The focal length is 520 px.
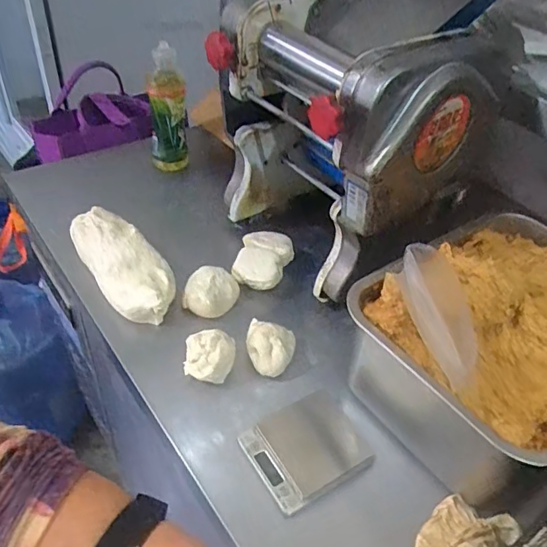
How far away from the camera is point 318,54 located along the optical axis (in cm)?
80.4

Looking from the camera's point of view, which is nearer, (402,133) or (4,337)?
(402,133)

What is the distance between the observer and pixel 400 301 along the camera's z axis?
21.59 inches

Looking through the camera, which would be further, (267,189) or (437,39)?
(267,189)

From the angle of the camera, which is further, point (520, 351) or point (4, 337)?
point (4, 337)

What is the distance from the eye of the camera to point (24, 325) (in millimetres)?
1237

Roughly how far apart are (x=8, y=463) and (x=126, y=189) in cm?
81.8

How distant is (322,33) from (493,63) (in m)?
0.253

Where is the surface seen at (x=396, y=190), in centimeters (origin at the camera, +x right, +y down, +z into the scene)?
(14.7, -10.0, 62.1)

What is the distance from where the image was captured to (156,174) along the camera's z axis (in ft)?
3.331

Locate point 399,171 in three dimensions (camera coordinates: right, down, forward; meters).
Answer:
(0.146, -0.119, 0.600)

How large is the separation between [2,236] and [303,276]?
1.002m

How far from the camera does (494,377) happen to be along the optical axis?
559 mm

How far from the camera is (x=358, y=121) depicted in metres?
0.561

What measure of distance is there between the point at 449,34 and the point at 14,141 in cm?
191.2

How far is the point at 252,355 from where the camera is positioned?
673 mm

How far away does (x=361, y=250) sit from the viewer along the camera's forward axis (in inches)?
27.37

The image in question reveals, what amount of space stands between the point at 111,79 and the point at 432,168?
829mm

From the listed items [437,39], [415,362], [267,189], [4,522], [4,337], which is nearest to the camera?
[4,522]

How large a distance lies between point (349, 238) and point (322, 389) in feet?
0.654

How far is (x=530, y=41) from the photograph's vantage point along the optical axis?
2.397 ft

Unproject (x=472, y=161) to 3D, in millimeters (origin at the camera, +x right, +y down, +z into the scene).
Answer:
(280, -157, 727)

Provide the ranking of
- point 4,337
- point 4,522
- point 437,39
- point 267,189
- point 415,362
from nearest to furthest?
point 4,522 < point 415,362 < point 437,39 < point 267,189 < point 4,337
